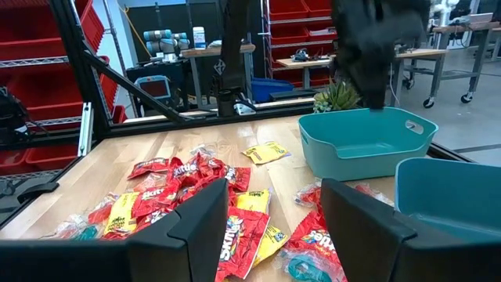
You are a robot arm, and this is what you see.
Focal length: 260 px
> How far off is the yellow packet seen at x=268, y=152 from the hand's fingertips? Measure in cm. Digits only.
42.4
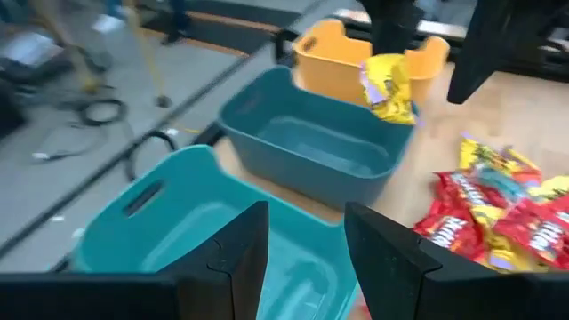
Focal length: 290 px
> How far off is the yellow packet seen at x=384, y=76 from the hand's fingertips? Measure in cm. Digits only.
14.6
